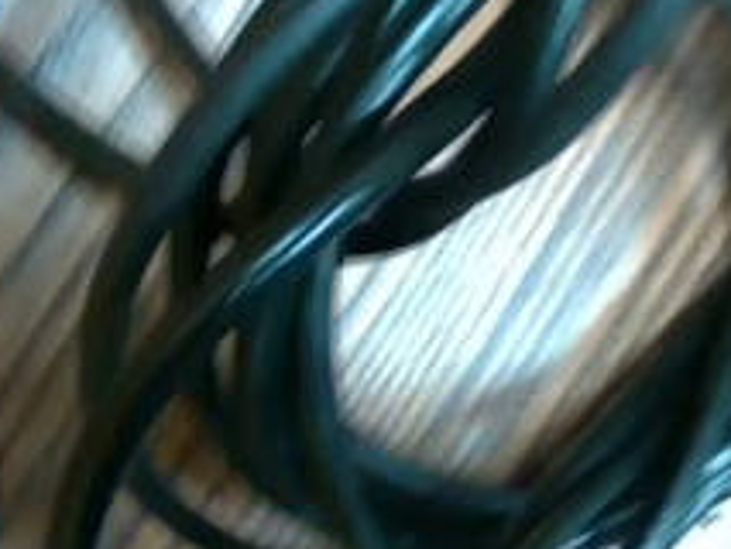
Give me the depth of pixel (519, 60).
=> 4.9 in.
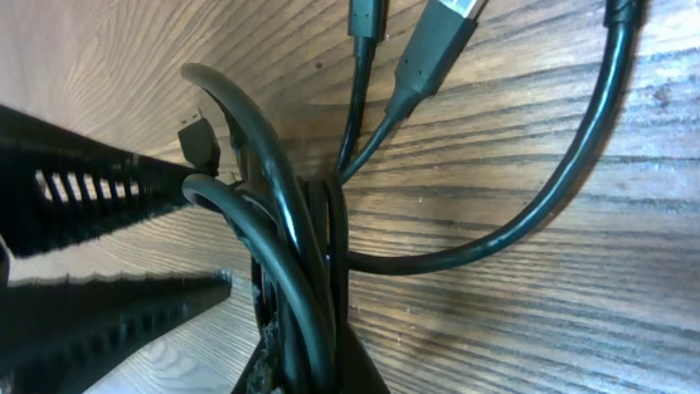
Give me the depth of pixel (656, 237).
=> 3.8 in.
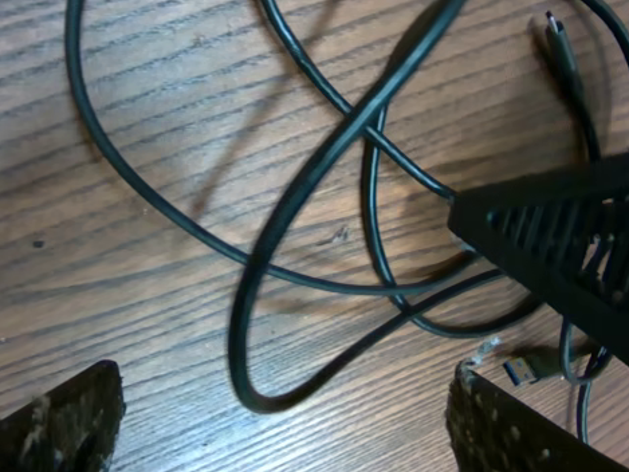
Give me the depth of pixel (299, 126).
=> 6.5 in.
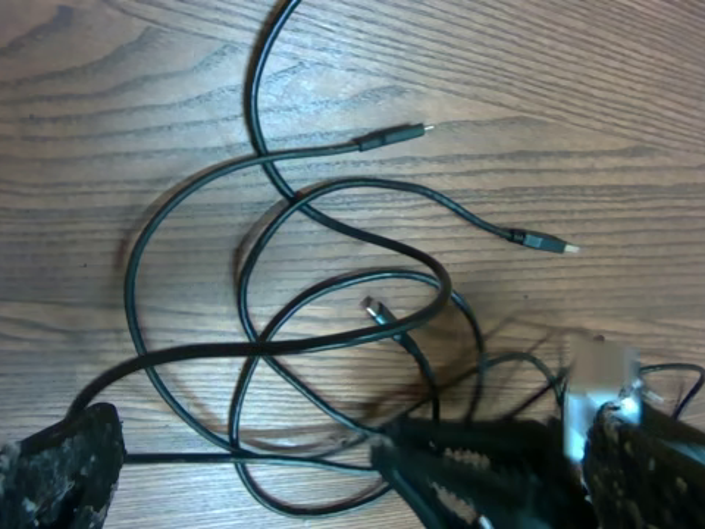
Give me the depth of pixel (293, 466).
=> 11.0 in.
